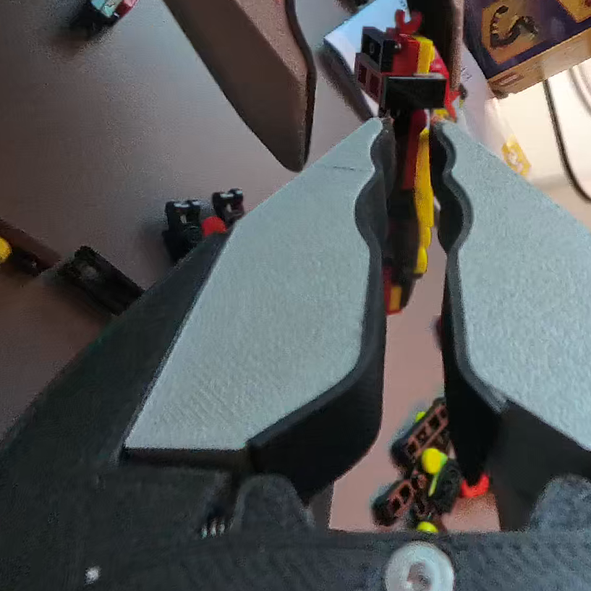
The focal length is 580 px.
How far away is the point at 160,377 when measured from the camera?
0.080 meters

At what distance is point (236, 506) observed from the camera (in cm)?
6.7

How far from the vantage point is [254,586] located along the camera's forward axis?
0.186 feet

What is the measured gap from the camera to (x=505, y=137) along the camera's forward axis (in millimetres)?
303

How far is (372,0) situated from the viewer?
253mm

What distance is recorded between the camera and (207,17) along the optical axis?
0.348 feet

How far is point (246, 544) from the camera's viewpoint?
6.0 cm

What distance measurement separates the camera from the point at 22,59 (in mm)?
155
